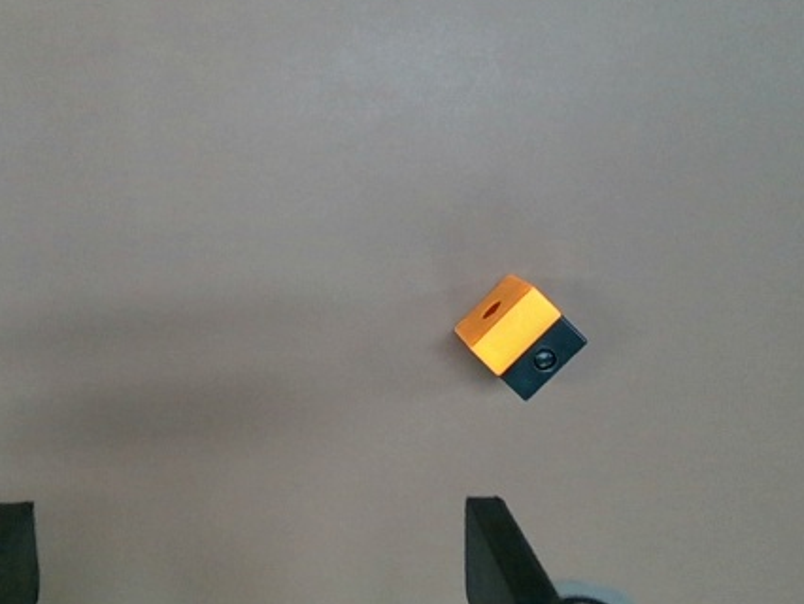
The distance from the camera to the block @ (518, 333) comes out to 58.6 centimeters.
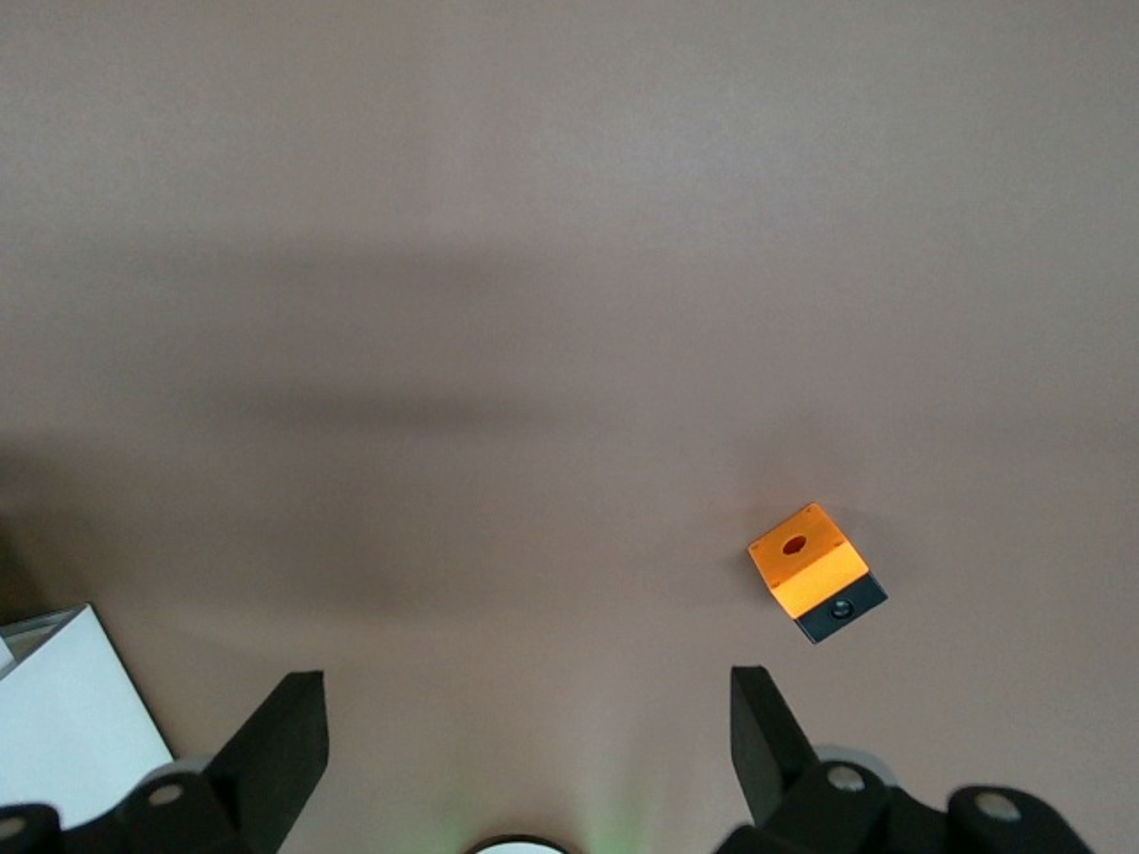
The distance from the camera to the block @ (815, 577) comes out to 53.3 centimeters.
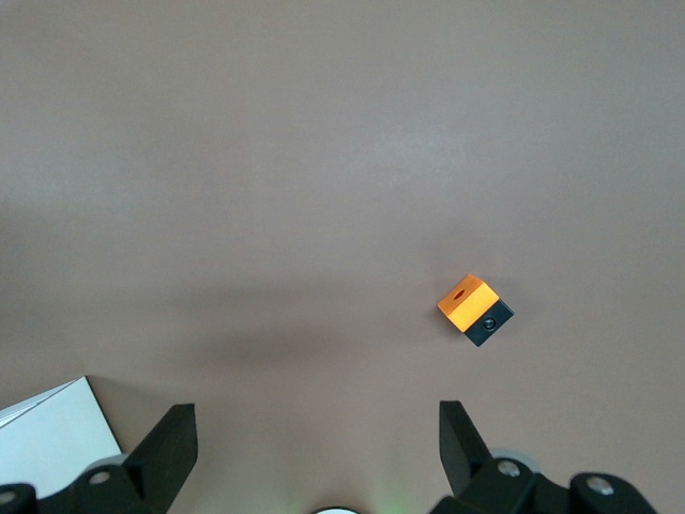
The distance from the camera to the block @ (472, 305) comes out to 58.1 centimeters.
